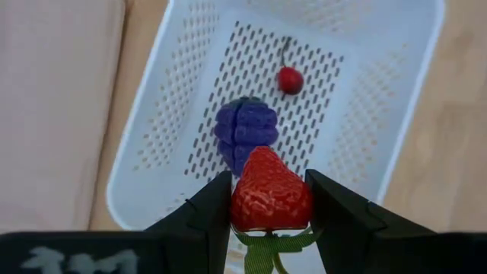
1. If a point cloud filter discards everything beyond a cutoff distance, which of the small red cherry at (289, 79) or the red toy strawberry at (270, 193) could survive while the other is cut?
the red toy strawberry
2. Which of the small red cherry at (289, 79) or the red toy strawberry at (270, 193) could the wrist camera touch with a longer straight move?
the small red cherry
